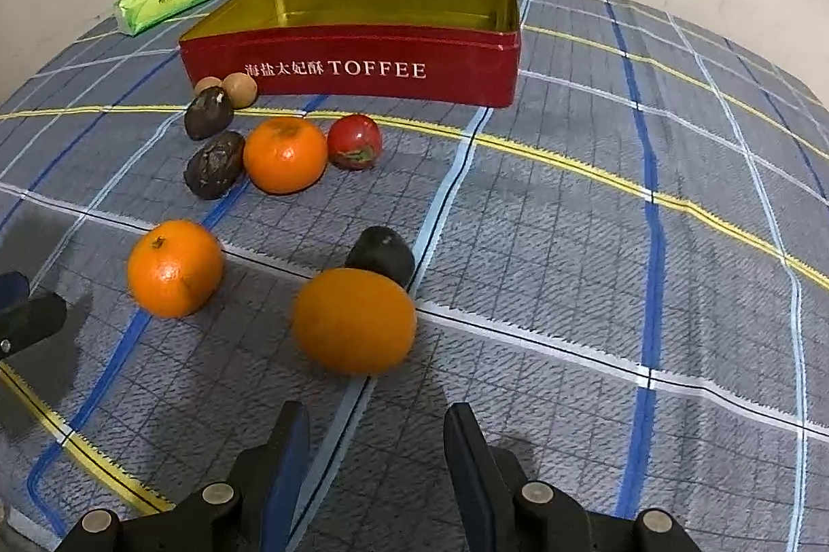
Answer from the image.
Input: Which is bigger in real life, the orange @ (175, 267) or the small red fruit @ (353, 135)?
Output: orange
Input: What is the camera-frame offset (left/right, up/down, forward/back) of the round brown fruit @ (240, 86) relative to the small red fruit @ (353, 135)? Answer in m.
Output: left 0.077 / up 0.061 / forward 0.046
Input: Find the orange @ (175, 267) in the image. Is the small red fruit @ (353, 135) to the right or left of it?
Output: right
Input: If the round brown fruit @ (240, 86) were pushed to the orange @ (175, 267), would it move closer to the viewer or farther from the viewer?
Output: closer
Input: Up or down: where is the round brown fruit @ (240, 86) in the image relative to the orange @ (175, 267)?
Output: up
